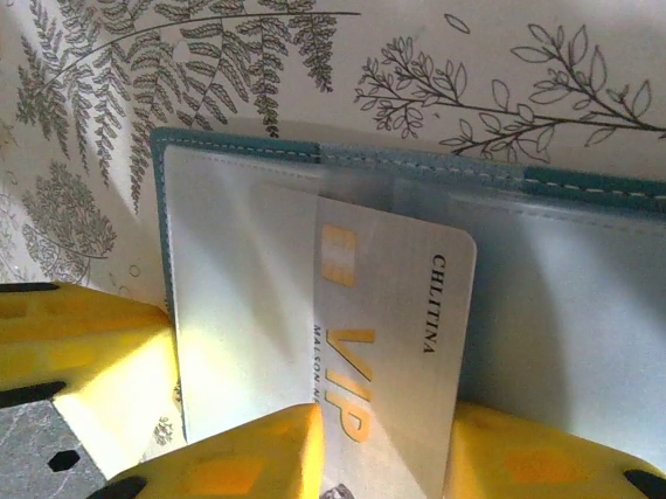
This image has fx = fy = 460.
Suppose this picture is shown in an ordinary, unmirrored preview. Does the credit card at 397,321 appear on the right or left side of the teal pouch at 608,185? Left
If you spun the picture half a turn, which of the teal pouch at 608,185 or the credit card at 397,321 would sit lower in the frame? The teal pouch
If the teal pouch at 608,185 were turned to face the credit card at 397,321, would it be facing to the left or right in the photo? Left
